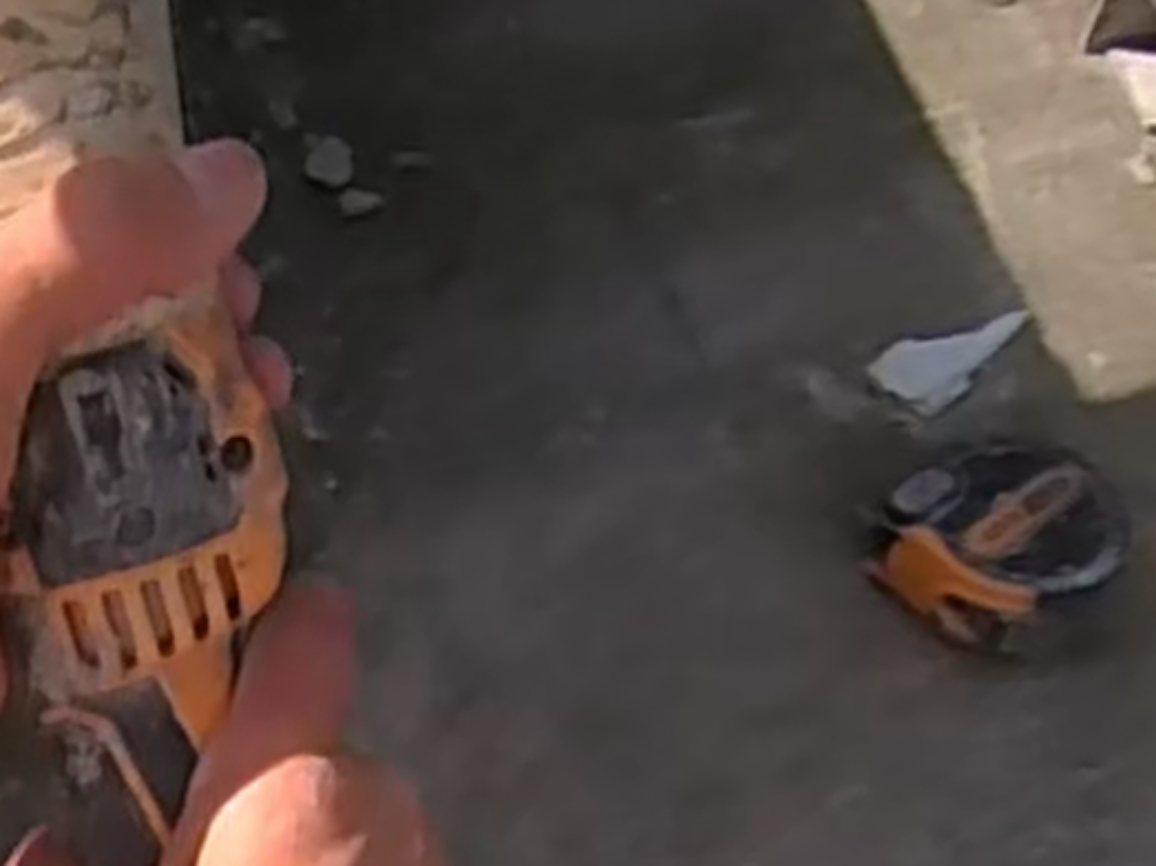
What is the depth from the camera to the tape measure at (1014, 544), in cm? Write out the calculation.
Opposite edges: (875, 544), (1127, 544)
Physical size parallel to the image plane ≈ 8.4 cm
Size in pixels = 1127 - 875 = 252 px
Focal length ≈ 1770 px
Distance = focal length * physical size / size in pixels = 1770 * 8.4 / 252 = 59.0 cm
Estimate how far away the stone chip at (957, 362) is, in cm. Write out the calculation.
Opposite edges: (867, 367), (1025, 327)
Physical size parallel to the image plane ≈ 6.0 cm
Size in pixels = sqrt((1025 - 867)^2 + (367 - 327)^2) = 163 px
Distance = focal length * physical size / size in pixels = 1770 * 6.0 / 163 = 65.2 cm
